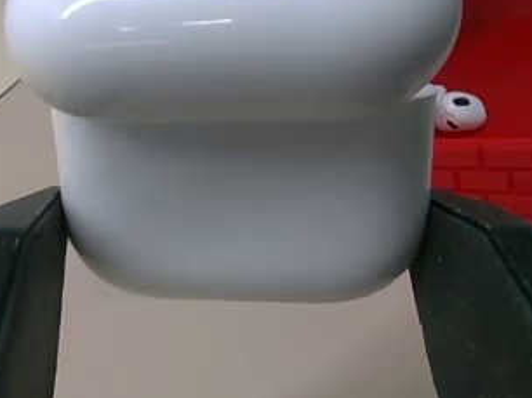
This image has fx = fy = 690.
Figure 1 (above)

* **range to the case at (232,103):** 7.2 centimetres.
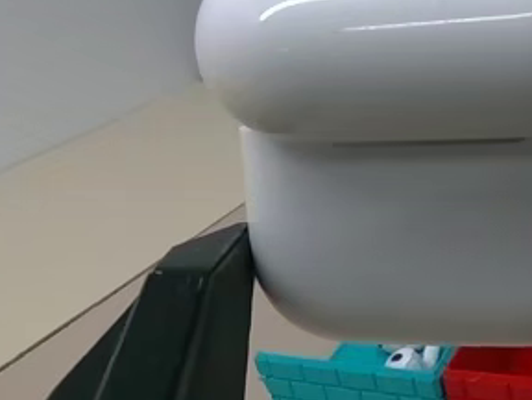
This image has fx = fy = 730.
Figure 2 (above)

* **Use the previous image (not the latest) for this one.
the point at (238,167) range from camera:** 8.6 centimetres.
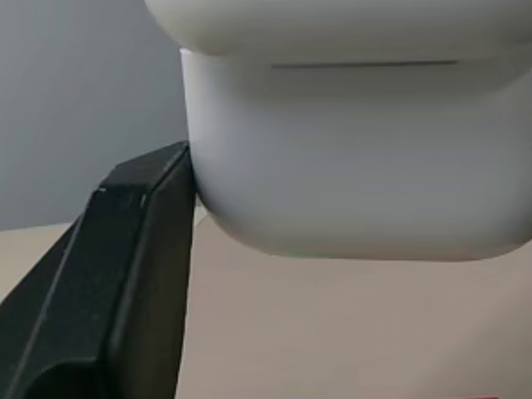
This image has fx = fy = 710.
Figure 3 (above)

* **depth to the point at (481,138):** 8.3 centimetres.
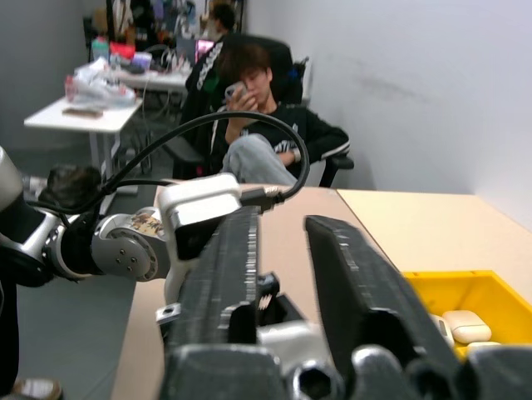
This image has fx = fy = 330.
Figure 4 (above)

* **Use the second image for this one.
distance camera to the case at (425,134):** 7.8 centimetres.
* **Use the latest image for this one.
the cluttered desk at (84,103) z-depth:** 147.8 centimetres.
